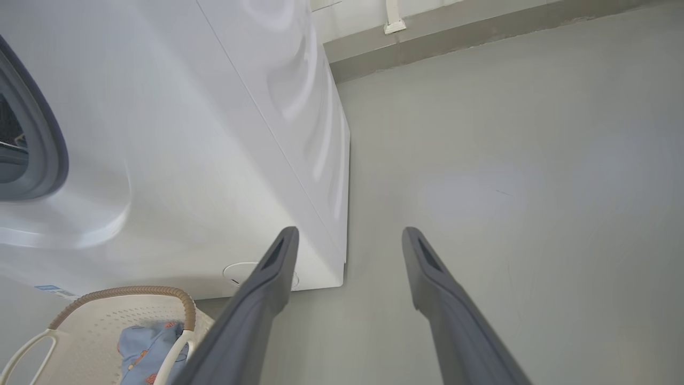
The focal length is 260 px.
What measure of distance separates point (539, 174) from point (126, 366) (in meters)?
0.704

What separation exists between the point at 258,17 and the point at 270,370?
0.434 metres

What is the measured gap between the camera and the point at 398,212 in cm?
47.0

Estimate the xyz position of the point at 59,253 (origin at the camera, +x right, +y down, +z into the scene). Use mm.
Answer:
(-390, 85, 342)

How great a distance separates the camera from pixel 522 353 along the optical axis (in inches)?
11.46

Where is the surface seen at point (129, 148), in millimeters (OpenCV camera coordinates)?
(-166, -33, 200)

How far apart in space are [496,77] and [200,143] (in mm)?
700

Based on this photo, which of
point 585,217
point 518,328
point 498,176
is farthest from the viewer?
point 498,176

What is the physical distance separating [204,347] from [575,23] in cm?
104.9

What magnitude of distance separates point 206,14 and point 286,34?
6.15 inches

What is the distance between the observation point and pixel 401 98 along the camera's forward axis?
0.702 meters

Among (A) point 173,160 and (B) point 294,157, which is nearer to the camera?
(A) point 173,160

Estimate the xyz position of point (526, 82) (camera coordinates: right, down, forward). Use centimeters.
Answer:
(42.1, -25.1, 59.1)

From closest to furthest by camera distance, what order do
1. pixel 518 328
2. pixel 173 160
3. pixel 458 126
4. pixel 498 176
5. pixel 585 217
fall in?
pixel 173 160 → pixel 518 328 → pixel 585 217 → pixel 498 176 → pixel 458 126

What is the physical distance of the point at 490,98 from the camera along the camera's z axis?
591 millimetres

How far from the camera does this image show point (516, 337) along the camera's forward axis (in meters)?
0.302

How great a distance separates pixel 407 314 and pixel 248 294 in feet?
1.115

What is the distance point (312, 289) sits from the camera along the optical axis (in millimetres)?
401

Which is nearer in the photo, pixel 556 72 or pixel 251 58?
pixel 251 58

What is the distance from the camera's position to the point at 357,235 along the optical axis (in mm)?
466

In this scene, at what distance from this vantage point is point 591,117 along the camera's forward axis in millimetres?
471

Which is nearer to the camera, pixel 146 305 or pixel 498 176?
pixel 146 305

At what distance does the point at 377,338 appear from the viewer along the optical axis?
34.9 cm
